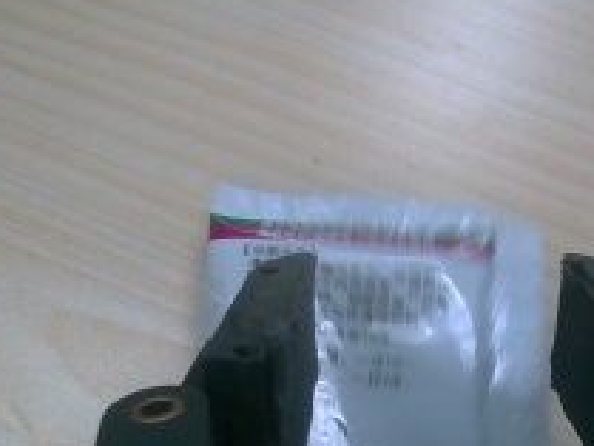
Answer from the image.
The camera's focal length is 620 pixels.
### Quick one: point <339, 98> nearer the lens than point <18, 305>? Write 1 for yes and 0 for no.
0

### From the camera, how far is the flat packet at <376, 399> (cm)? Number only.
11.4

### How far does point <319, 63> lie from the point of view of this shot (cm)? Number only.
18.2

